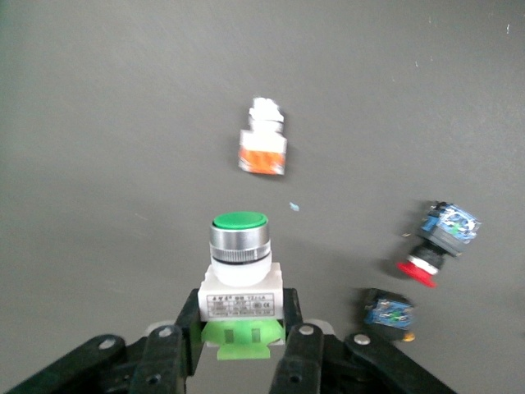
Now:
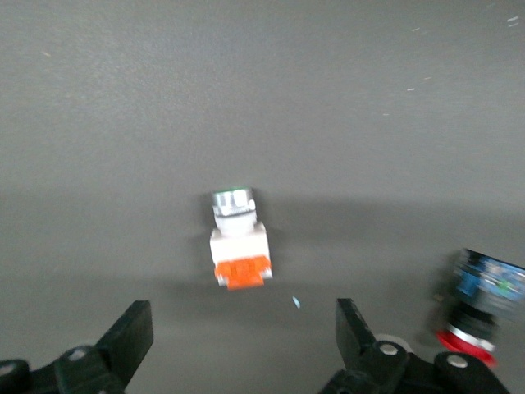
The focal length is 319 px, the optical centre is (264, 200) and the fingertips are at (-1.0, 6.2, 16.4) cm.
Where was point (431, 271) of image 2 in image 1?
[404, 212]
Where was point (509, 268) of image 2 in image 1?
[463, 214]
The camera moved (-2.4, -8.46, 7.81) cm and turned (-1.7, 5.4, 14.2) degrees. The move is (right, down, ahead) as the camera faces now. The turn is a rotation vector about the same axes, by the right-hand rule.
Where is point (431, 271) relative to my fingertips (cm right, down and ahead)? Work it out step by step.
Same point in image 1: (404, 212)
Lens distortion: small
With the camera's turn undone = (404, 212) rotated by (1.7, -5.4, -14.2) degrees = (367, 172)
Parallax in y = 172 - 271 = -99 px
Pixels from centre = 172 - 200 = -28 px
Depth = (focal length × move down - pixels from centre × move ahead) / parallax = (319 × (-8.46) - (-28) × 7.81) / (-99) = (-2698.74 - (-218.68)) / (-99) = -2480.06 / (-99) = 25.1 cm
Right of the camera ≈ 13.3 cm
Down from the camera ≈ 5.6 cm
Offset = (right, down, depth) - fingertips = (13.3, 5.6, 25.1) - (-1.0, 6.2, 16.4) = (14.3, -0.6, 8.7) cm
Would closing now pinch that exact spot? no
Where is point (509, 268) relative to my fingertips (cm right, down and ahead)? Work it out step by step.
Same point in image 1: (463, 214)
Lens distortion: small
With the camera's turn undone = (463, 214) rotated by (1.7, -5.4, -14.2) degrees = (420, 161)
Parallax in y = 161 - 268 = -107 px
Pixels from centre = 161 - 200 = -39 px
Depth = (focal length × move down - pixels from centre × move ahead) / parallax = (319 × (-8.46) - (-39) × 7.81) / (-107) = (-2698.74 - (-304.59)) / (-107) = -2394.15 / (-107) = 22.4 cm
Right of the camera ≈ 17.4 cm
Down from the camera ≈ 4.8 cm
Offset = (right, down, depth) - fingertips = (17.4, 4.8, 22.4) - (-1.0, 6.2, 16.4) = (18.4, -1.4, 6.0) cm
Would closing now pinch that exact spot? no
